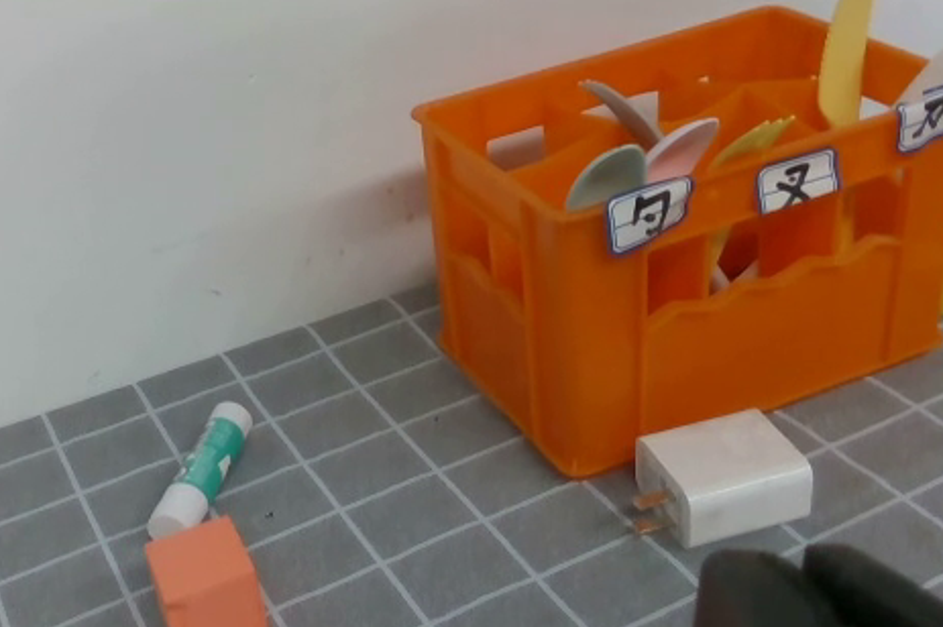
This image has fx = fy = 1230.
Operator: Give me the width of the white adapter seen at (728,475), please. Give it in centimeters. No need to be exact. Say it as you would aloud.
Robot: six centimetres
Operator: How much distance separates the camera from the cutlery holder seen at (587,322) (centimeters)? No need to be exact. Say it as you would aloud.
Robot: forty-nine centimetres
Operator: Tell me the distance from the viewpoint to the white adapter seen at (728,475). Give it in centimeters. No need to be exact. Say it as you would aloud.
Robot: forty-nine centimetres
